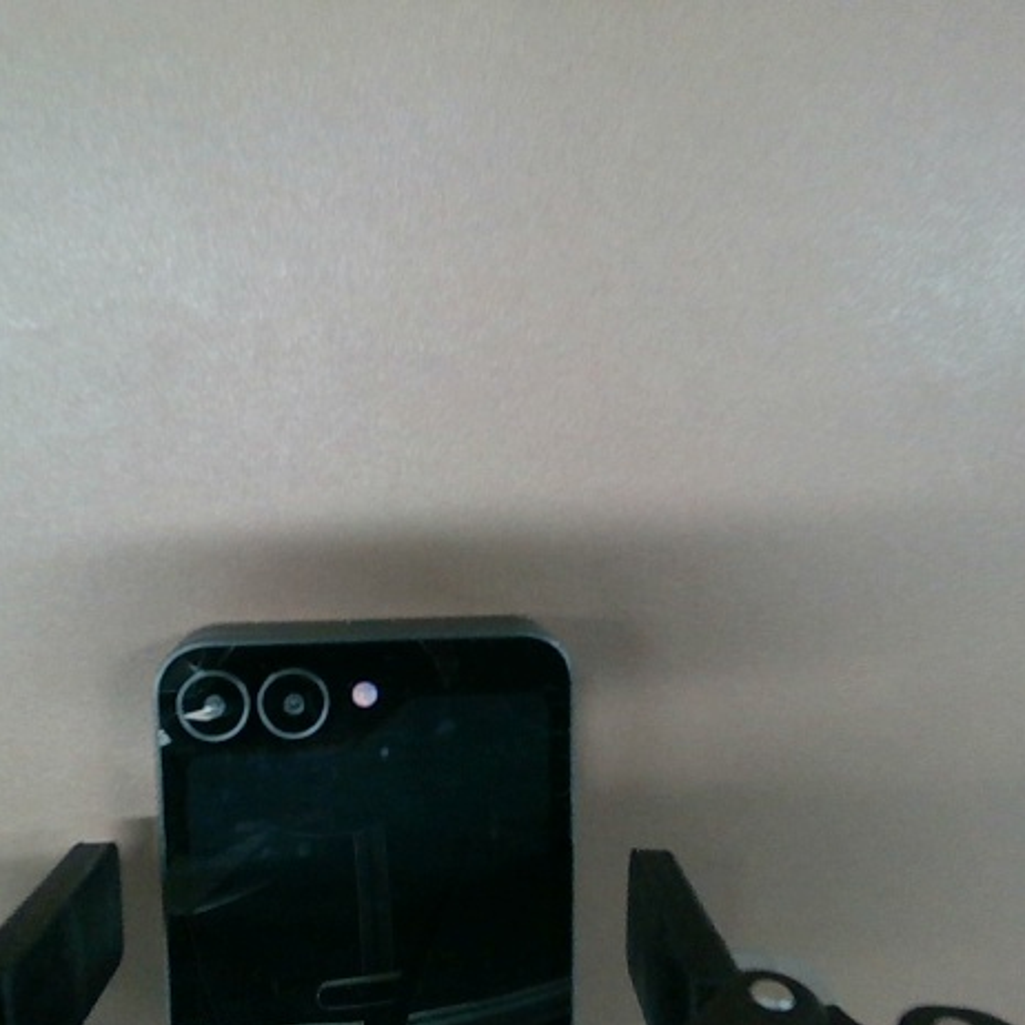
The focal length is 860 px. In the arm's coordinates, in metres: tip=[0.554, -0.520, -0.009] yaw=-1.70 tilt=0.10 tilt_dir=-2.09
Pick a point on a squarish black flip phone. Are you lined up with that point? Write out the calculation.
Squarish black flip phone: pixel (364, 855)
Spot straight below the gripper: (376, 867)
Offset right in the picture ≈ -0.003 m
Offset up in the picture ≈ 0.014 m
Picture right, in the arm's axes = (cos(yaw), sin(yaw)) = (cos(-1.70), sin(-1.70)) = (-0.129, -0.992)
Picture up, in the arm's axes = (-sin(yaw), cos(yaw)) = (0.992, -0.129)
Move = offset right * picture right + offset up * picture up = -0.003 * (-0.129, -0.992) + 0.014 * (0.992, -0.129) = (0.014, 0.001) m
New position = tip + move = (0.554, -0.520) + (0.014, 0.001) = (0.568, -0.519) m
Distance to move = sqrt(0.014^2 + 0.001^2) = 0.014 m
Lined up (within 0.02 m)? 0.014 < 0.02, so yes
